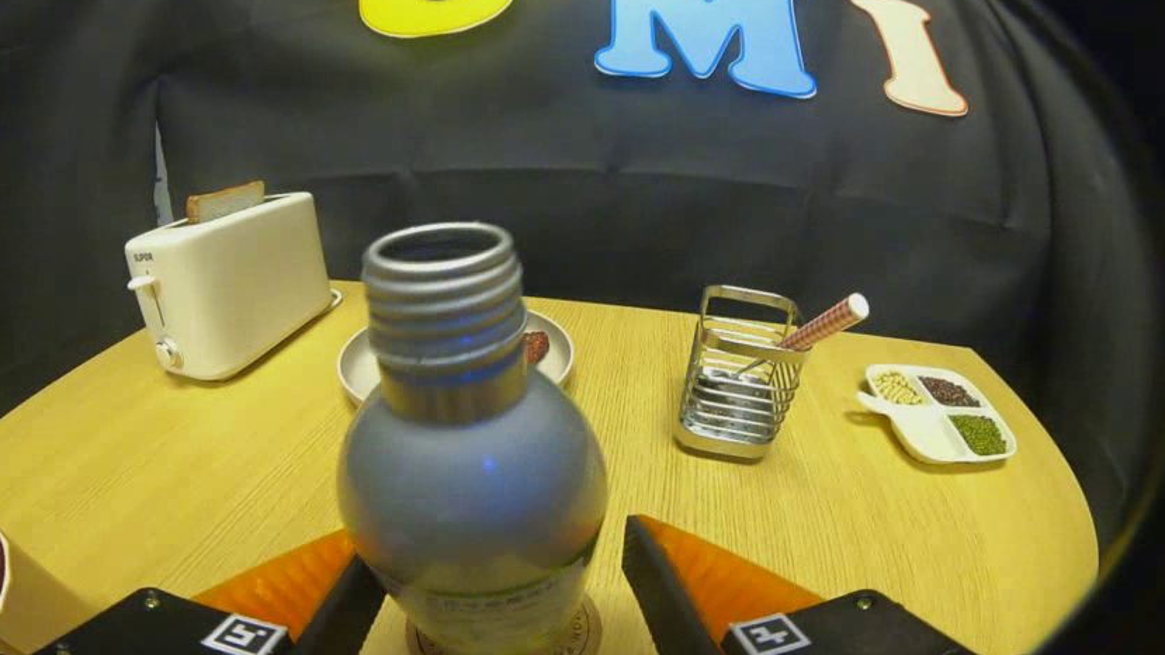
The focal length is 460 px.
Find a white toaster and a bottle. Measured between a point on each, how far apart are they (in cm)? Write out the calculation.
White toaster: pixel (226, 271), depth ≈ 36.4 cm
Bottle: pixel (470, 487), depth ≈ 7.6 cm
Offset in the image plane ≈ 28.4 cm
Depth offset = 36.4 - 7.6 = 28.8 cm
Distance = √(offset in the image plane² + depth offset²) = √(28.4² + 28.8²) = 40.4 cm
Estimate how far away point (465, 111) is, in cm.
56.5
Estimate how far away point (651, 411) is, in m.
0.319
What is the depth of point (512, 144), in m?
0.573
